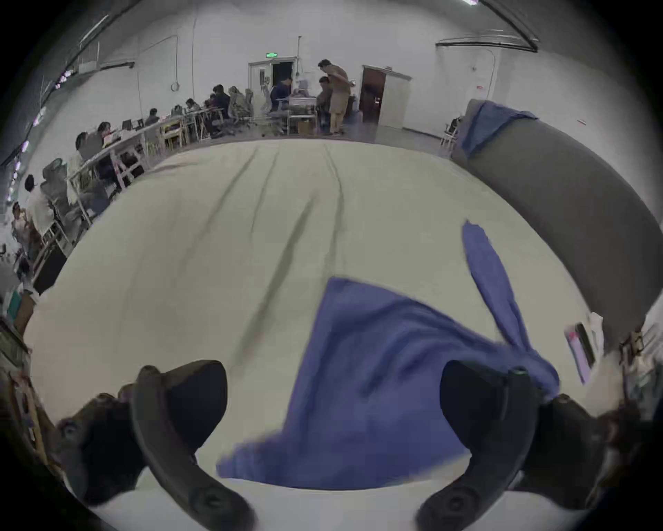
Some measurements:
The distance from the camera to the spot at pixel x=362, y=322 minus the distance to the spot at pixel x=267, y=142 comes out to -65.4 centimeters.
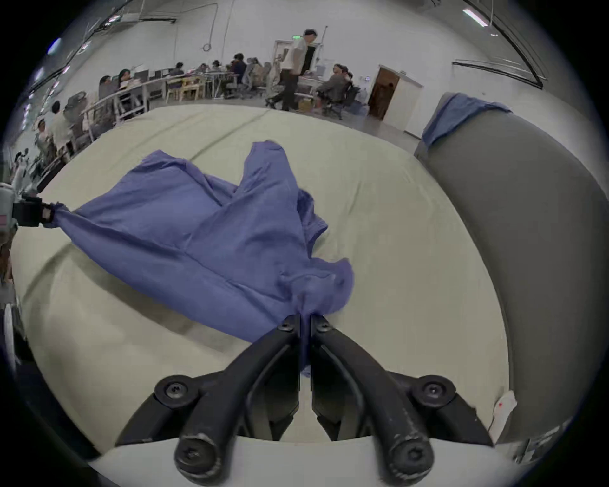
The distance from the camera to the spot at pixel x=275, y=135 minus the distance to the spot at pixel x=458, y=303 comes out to 29.5 centimeters.
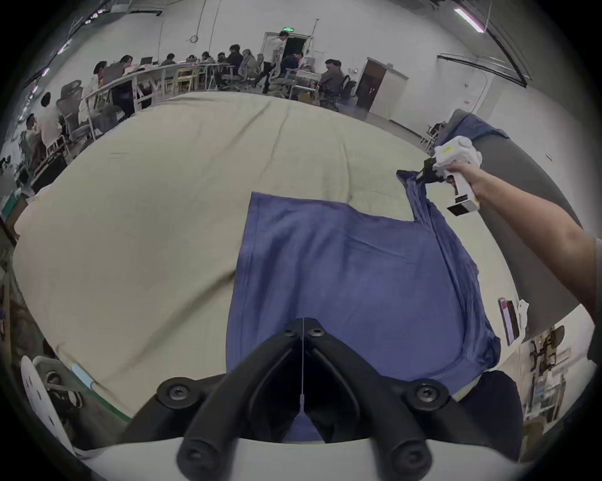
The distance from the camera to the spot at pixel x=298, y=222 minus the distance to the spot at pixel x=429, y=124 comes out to -490.0 centimeters.
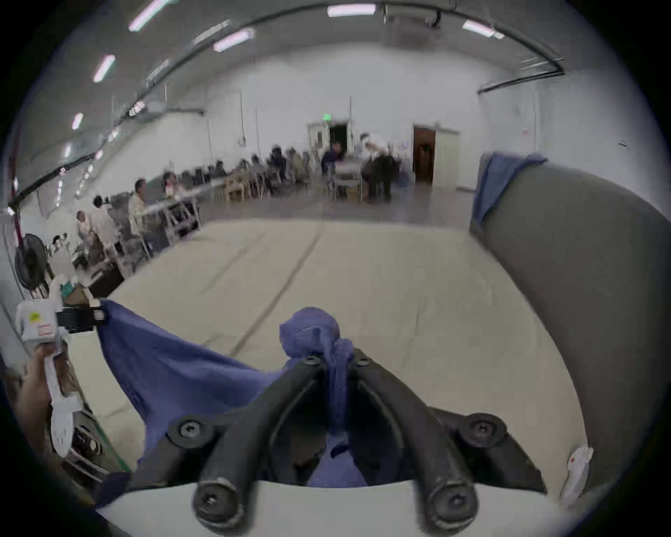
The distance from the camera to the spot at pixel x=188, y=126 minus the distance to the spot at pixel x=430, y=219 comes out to 285.7 centimeters.
